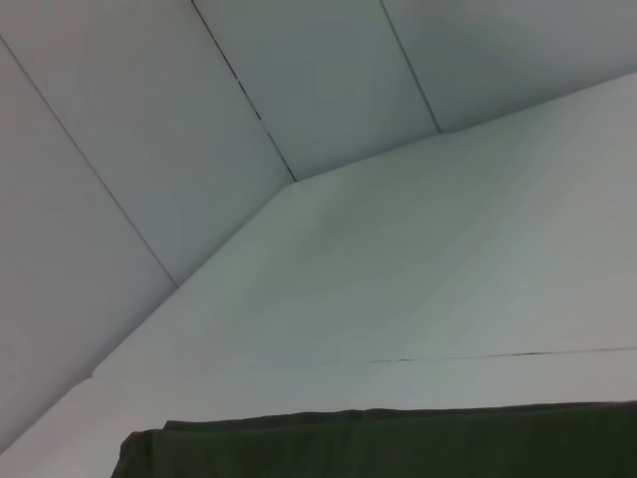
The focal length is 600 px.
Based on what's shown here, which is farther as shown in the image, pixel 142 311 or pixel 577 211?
pixel 142 311

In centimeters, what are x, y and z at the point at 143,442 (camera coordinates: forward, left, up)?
(63.3, 18.7, -21.0)

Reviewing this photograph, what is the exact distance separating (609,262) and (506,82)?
1.693 feet

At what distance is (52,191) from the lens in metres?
0.952

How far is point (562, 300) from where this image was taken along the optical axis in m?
0.491

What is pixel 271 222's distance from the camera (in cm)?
113.3

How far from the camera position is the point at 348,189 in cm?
106.1

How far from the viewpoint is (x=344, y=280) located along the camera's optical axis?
2.420ft

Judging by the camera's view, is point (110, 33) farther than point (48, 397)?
Yes

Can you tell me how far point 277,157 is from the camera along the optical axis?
4.271ft

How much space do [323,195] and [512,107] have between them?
1.164 ft

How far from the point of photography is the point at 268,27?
1128 millimetres

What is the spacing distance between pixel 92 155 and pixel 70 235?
14.0 cm

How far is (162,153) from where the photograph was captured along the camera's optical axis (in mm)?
1103

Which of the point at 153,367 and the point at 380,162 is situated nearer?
the point at 153,367

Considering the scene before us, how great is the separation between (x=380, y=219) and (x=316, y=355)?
0.292 meters

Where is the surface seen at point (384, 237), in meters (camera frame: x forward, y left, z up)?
(0.793, -0.080, 0.005)

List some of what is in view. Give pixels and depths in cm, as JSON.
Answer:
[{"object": "pale panelled wall", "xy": [150, 119], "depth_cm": 109.3}, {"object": "shirt", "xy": [398, 442], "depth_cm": 44.0}]
